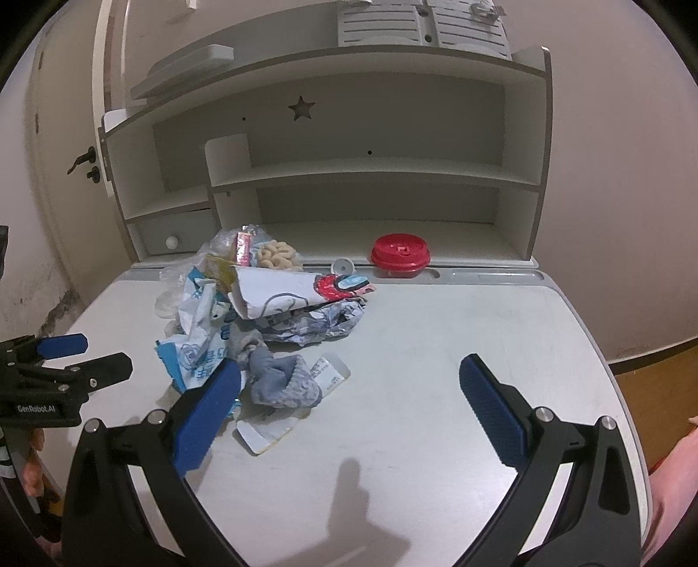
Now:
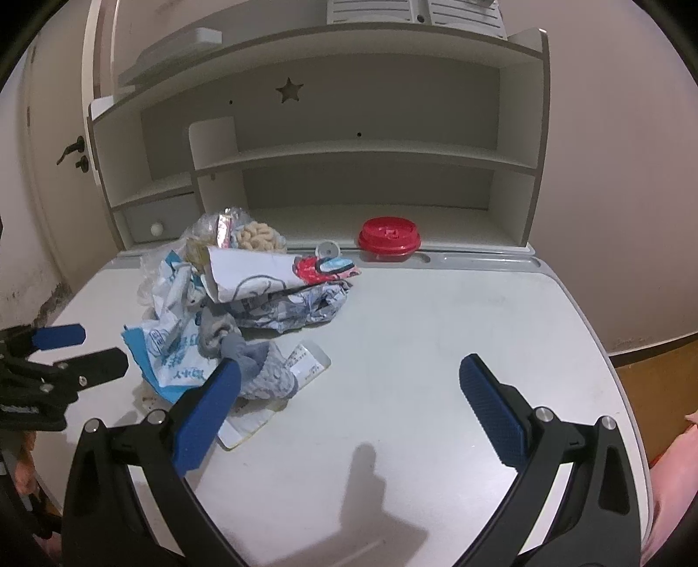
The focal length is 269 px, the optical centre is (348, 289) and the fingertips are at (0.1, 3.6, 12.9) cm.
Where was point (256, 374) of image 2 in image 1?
[285, 385]
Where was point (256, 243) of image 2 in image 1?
[277, 261]
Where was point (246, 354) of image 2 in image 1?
[275, 367]
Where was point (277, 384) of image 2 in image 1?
[304, 393]
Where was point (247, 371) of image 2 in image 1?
[276, 382]
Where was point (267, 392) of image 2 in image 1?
[295, 401]
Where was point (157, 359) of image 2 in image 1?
[188, 372]
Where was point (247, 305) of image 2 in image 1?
[271, 321]
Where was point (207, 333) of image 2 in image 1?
[236, 347]
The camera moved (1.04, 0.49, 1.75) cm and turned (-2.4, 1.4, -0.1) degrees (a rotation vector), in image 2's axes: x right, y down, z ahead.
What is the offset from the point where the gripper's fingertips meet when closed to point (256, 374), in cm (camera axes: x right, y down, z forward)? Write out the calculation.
Match in image 1: (285, 385)
Lens distortion: too large to triangulate
Depth ≈ 15.5 cm
Right of the camera ≈ -5.8 cm
Down from the camera ≈ 5.3 cm
From the fingertips = (right, down, depth) - fingertips = (-5.8, 5.3, 15.5) - (0.1, 3.6, 12.9) = (-5.9, 1.7, 2.6) cm
Is that point where the fingertips would close? no
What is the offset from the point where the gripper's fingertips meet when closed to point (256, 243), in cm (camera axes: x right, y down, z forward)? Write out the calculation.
Match in image 1: (277, 261)
Lens distortion: too large to triangulate
Depth ≈ 25.9 cm
Right of the camera ≈ -9.3 cm
Down from the camera ≈ -4.7 cm
From the fingertips = (right, down, depth) - fingertips = (-9.3, -4.7, 25.9) - (0.1, 3.6, 12.9) = (-9.4, -8.3, 13.0) cm
Is that point where the fingertips would close? no
